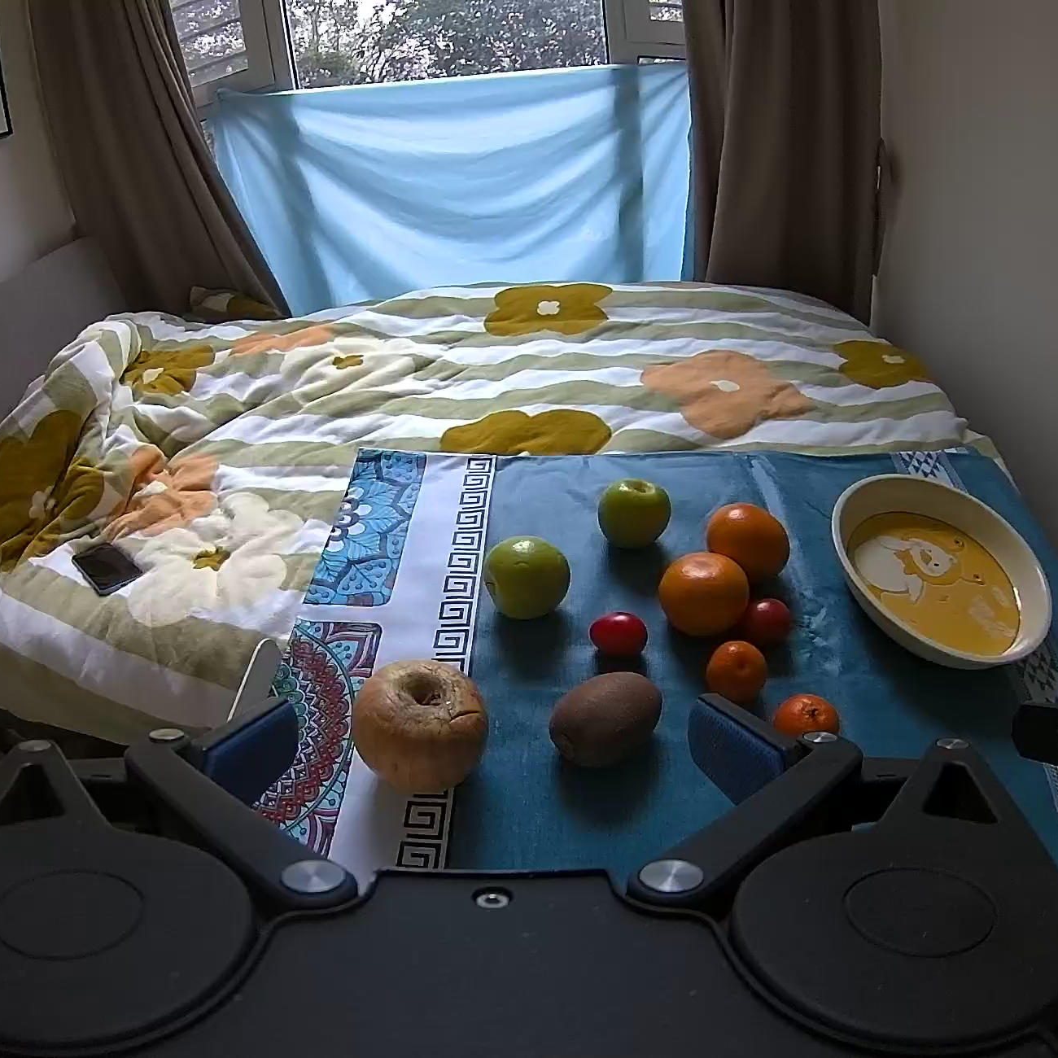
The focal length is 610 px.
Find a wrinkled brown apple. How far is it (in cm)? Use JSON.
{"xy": [419, 723], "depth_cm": 28.3}
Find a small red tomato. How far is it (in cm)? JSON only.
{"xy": [617, 633], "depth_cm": 36.2}
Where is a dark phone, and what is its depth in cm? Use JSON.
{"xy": [106, 567], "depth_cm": 77.8}
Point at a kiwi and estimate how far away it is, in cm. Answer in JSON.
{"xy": [606, 717], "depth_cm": 30.6}
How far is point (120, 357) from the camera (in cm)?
97.1
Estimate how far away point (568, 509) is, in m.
0.484
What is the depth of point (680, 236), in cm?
149.1
